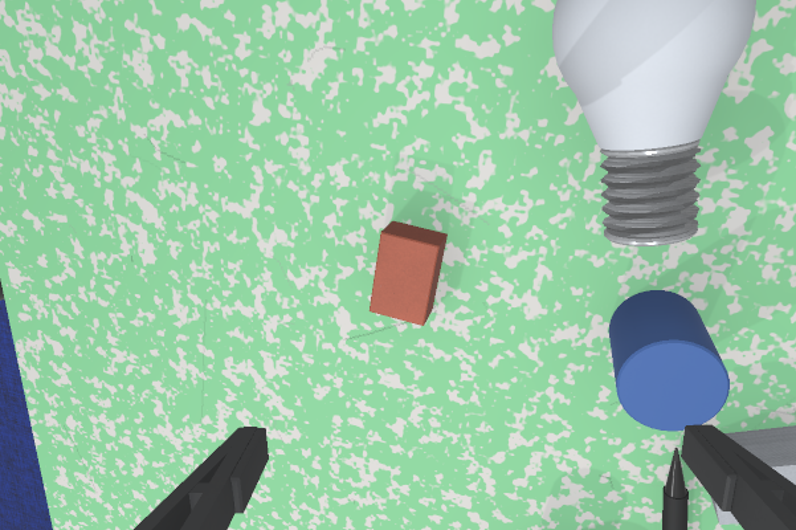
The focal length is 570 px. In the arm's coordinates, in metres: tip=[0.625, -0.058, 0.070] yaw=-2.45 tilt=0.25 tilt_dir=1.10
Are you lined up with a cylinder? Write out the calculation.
Cylinder: at (665, 362)
Where the gripper would land: (512, 287)
Error right in the image ≈ 0.046 m
Error up in the image ≈ -0.003 m
Image right, in the arm's axes = (cos(yaw), sin(yaw)) = (cos(-2.45), sin(-2.45)) = (-0.770, -0.638)
Image up, in the arm's axes = (-sin(yaw), cos(yaw)) = (0.638, -0.770)
Move = error right × image right + error up × image up = 0.046 × (-0.770, -0.638) + (-0.003) × (0.638, -0.770) = (-0.037, -0.027) m
New position = tip + move = (0.625, -0.058) + (-0.037, -0.027) = (0.588, -0.085) m
Distance to move = √((-0.037)² + (-0.027)²) = 0.046 m
Lined up (within 0.02 m)? 0.046 ≥ 0.02, so no
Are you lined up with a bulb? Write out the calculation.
Bulb: at (650, 88)
Where the gripper would land: (512, 287)
Error right in the image ≈ 0.032 m
Error up in the image ≈ 0.071 m
Image right, in the arm's axes = (cos(yaw), sin(yaw)) = (cos(-2.45), sin(-2.45)) = (-0.770, -0.638)
Image up, in the arm's axes = (-sin(yaw), cos(yaw)) = (0.638, -0.770)
Move = error right × image right + error up × image up = 0.032 × (-0.770, -0.638) + 0.071 × (0.638, -0.770) = (0.021, -0.075) m
New position = tip + move = (0.625, -0.058) + (0.021, -0.075) = (0.646, -0.133) m
Distance to move = √(0.021² + (-0.075)²) = 0.078 m
Lined up (within 0.02 m)? 0.078 ≥ 0.02, so no
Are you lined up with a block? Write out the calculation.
Block: at (407, 272)
Where the gripper would land: (512, 287)
Error right in the image ≈ -0.035 m
Error up in the image ≈ 0.009 m
Image right, in the arm's axes = (cos(yaw), sin(yaw)) = (cos(-2.45), sin(-2.45)) = (-0.770, -0.638)
Image up, in the arm's axes = (-sin(yaw), cos(yaw)) = (0.638, -0.770)
Move = error right × image right + error up × image up = -0.035 × (-0.770, -0.638) + 0.009 × (0.638, -0.770) = (0.033, 0.015) m
New position = tip + move = (0.625, -0.058) + (0.033, 0.015) = (0.658, -0.043) m
Distance to move = √(0.033² + 0.015²) = 0.036 m
Lined up (within 0.02 m)? 0.036 ≥ 0.02, so no
